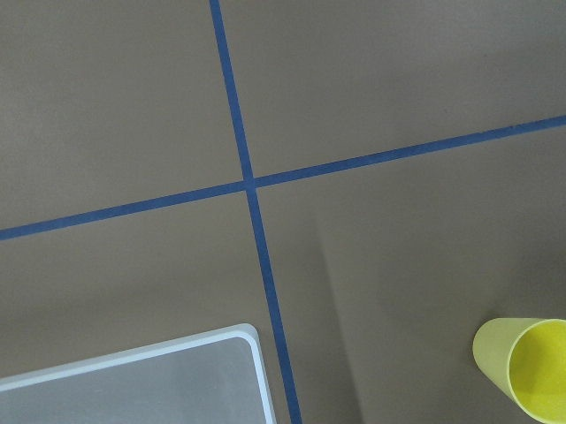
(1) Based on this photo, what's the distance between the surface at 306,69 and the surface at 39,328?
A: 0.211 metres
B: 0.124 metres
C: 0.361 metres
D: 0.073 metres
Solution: C
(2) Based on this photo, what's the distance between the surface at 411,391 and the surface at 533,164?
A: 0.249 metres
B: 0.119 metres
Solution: A
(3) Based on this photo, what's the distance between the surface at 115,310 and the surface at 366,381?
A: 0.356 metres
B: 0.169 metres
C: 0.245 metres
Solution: C
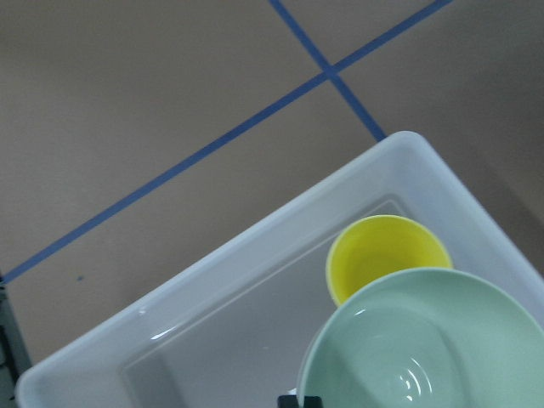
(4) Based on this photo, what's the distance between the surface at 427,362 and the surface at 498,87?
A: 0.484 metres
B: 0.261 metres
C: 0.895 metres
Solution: B
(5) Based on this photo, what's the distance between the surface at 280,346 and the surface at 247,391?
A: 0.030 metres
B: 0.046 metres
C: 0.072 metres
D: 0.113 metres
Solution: B
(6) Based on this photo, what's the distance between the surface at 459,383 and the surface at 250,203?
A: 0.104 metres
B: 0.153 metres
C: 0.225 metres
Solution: C
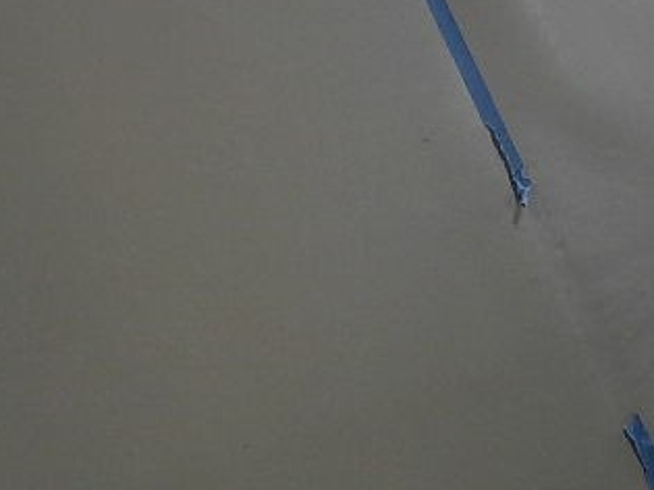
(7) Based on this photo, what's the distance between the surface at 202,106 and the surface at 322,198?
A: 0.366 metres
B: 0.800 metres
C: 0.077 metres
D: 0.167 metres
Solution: C
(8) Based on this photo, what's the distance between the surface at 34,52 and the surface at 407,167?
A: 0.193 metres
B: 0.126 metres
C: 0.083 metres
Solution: A
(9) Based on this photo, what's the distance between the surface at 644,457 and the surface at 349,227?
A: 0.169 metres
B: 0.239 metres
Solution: A
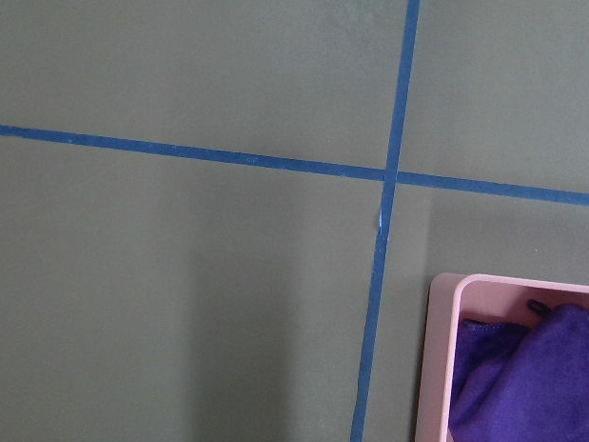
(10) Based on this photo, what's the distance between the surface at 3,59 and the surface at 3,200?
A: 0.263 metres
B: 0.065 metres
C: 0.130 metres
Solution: C
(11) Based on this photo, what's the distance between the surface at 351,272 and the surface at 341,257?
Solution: 0.016 metres
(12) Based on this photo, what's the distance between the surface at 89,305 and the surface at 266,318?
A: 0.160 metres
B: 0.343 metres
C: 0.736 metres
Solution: A
